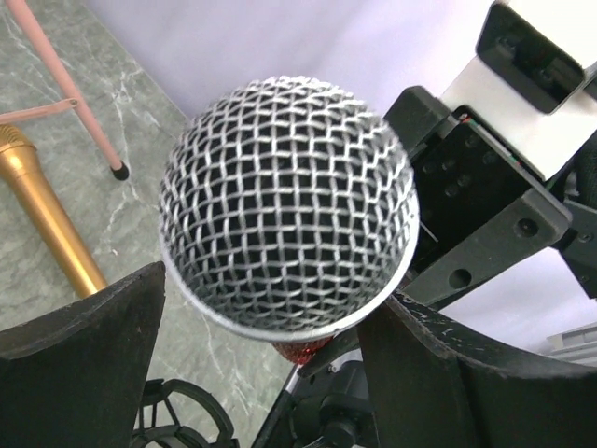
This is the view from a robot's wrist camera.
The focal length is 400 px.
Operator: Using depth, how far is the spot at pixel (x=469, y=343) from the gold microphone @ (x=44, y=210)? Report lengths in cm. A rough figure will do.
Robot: 44 cm.
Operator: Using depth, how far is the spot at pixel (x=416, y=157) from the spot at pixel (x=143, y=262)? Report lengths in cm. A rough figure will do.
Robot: 40 cm.
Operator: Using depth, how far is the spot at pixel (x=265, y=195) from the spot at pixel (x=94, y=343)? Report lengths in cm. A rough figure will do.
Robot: 5 cm.
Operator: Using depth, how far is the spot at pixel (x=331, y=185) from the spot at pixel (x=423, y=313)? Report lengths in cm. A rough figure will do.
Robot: 5 cm.
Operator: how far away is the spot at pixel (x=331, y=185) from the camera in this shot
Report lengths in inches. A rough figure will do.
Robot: 3 in.
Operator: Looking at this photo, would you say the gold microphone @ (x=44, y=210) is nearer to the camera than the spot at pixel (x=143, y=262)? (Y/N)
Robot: Y.
